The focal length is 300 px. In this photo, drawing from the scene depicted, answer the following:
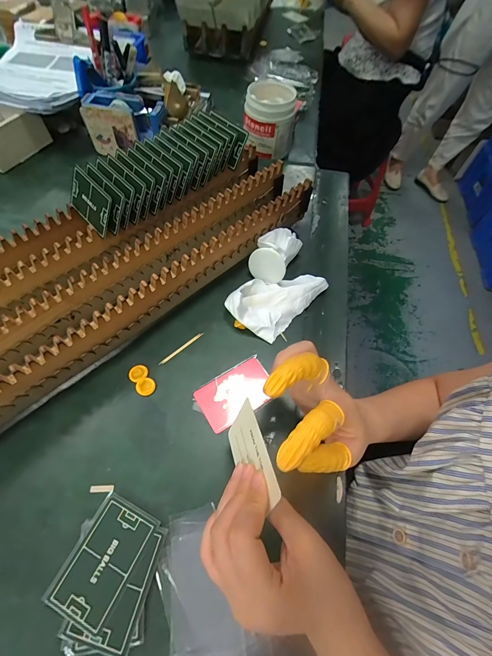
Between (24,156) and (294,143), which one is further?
(294,143)

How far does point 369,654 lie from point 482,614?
85 millimetres

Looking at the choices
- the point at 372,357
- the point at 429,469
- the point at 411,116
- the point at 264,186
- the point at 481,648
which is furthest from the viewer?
the point at 411,116

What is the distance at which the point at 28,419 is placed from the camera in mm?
320

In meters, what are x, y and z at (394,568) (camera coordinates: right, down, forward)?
(0.141, 0.229, 0.283)

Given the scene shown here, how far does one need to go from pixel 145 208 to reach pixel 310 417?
319mm

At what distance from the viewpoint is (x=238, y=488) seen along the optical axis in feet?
0.71

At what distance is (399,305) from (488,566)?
50.73 inches

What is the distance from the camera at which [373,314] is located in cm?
131.4

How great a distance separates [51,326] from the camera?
1.077 ft

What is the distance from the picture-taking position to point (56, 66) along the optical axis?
0.60m

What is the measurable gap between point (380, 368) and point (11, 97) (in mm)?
1277

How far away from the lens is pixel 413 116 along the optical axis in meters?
1.32

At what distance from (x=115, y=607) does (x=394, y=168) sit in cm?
196.8

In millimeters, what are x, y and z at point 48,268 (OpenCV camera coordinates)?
(-229, -69, 343)

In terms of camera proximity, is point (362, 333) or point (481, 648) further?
point (362, 333)

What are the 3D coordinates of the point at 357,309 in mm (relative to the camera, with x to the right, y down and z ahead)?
(501, -81, 1325)

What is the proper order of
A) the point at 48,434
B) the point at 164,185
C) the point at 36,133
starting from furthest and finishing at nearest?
the point at 36,133 > the point at 164,185 > the point at 48,434

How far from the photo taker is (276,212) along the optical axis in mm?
399

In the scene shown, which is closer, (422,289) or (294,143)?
(294,143)

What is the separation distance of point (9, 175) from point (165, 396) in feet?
1.64

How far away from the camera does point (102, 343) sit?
0.32 metres

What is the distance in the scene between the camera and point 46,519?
277 mm
